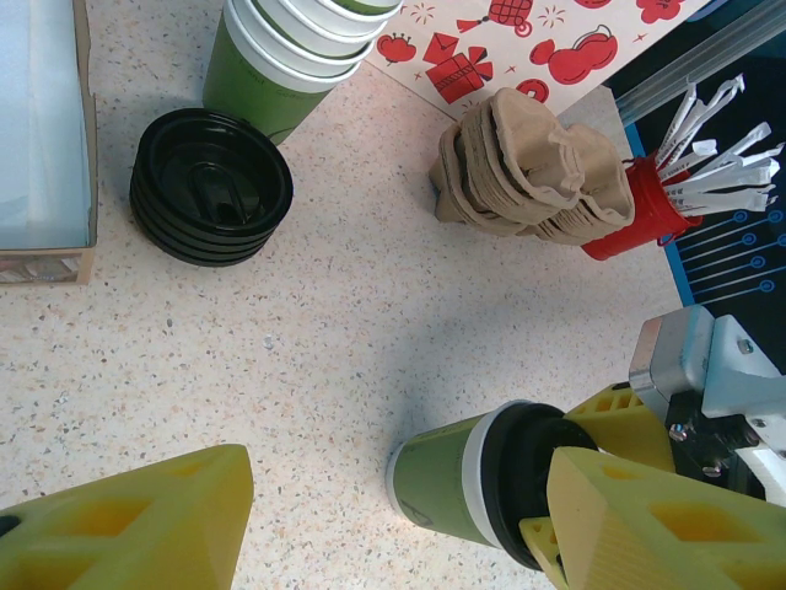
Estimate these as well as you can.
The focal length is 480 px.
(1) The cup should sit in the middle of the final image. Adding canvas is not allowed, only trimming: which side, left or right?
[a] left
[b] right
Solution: [b] right
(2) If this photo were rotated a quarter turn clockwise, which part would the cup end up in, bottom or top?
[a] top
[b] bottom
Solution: [a] top
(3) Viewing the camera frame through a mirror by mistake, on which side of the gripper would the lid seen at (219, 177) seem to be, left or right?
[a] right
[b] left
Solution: [a] right
